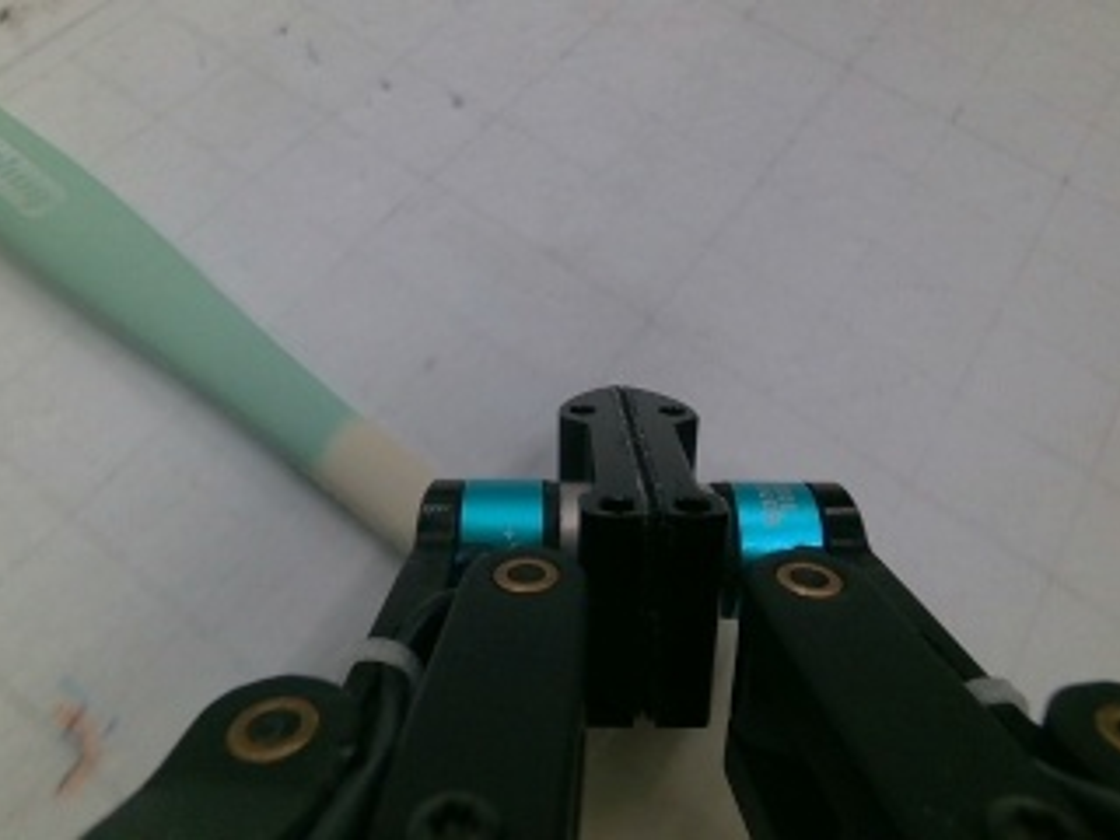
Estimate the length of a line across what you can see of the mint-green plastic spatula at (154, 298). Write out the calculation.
True size ≈ 1.6 cm
Opposite edges: (123, 339), (184, 262)
Size in the image = sqrt((184 - 123)^2 + (339 - 262)^2) = 98 px
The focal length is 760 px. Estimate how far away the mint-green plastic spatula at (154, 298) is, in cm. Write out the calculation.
Distance from the camera = focal length * true size / size in the image = 760 * 1.6 / 98 = 12.4 cm
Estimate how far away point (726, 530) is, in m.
0.074
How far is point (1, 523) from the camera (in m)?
0.106
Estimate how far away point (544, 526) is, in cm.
8.0
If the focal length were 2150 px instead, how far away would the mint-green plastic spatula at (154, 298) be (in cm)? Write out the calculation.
Distance from the camera = focal length * true size / size in the image = 2150 * 1.6 / 98 = 35.1 cm
